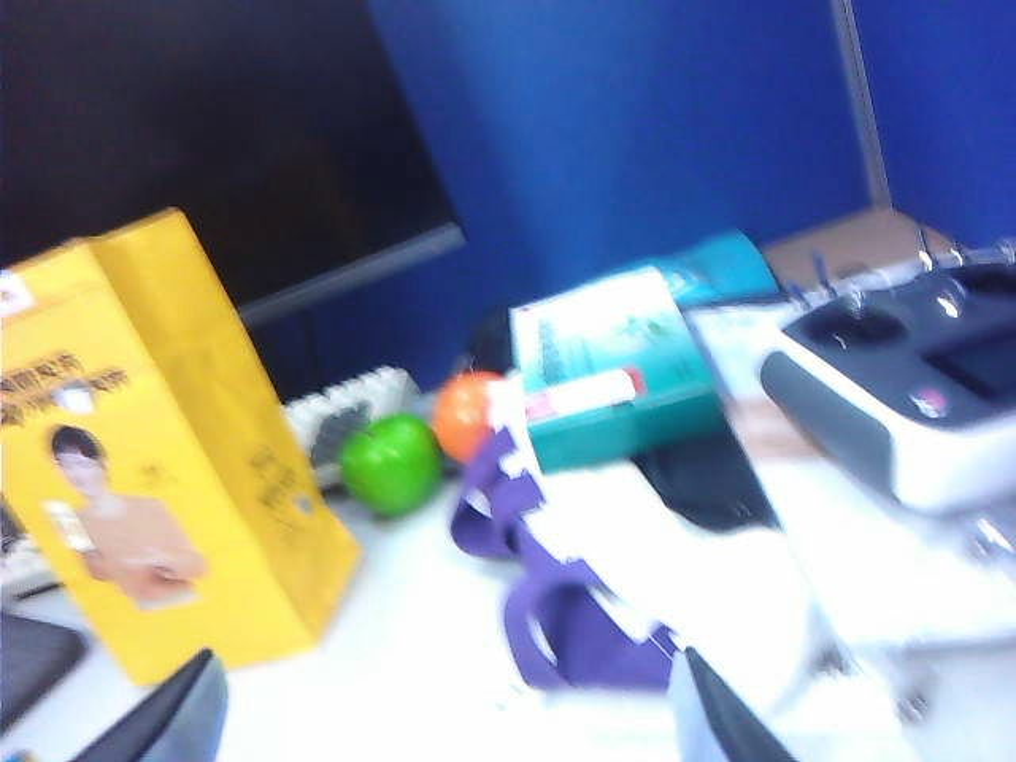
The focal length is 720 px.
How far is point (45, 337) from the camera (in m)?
0.393
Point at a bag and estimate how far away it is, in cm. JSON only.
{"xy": [161, 461], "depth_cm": 41.5}
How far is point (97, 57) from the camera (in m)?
0.544
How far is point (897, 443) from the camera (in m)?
0.299
